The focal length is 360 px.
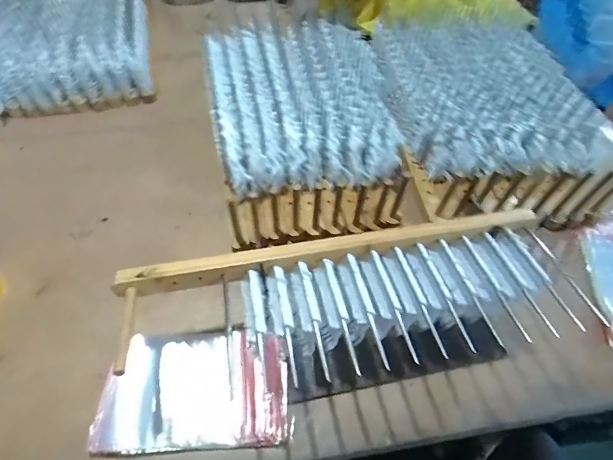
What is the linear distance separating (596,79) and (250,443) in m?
1.148

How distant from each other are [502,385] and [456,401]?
0.064 meters

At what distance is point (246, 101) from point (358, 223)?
0.902ft

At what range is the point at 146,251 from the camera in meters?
0.576

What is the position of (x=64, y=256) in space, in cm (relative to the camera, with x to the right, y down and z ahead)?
(-37.4, 4.1, 54.8)

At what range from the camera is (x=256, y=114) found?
59.2 cm

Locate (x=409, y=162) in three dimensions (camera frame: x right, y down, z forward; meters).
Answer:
(0.187, -0.123, 0.670)

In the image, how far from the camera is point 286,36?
2.437 feet

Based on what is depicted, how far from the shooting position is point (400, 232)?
43.2cm

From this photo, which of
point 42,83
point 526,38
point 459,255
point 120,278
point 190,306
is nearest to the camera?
point 120,278

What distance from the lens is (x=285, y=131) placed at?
1.893 feet

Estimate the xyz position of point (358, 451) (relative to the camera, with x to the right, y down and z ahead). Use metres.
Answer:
(0.059, 0.254, 0.420)

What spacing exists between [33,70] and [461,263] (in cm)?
82.7

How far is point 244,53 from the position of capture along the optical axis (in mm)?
689

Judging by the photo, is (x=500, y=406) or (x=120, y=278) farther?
(x=500, y=406)

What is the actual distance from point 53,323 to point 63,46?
529 millimetres

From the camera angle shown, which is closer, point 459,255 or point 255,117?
point 459,255

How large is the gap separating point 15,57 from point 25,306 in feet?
1.621

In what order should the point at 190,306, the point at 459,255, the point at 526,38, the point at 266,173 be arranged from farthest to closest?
1. the point at 526,38
2. the point at 266,173
3. the point at 190,306
4. the point at 459,255

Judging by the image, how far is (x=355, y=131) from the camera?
0.599 m

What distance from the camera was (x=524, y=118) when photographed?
2.005 feet

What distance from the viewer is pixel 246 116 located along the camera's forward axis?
0.597 metres

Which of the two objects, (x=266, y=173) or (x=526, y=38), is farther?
(x=526, y=38)
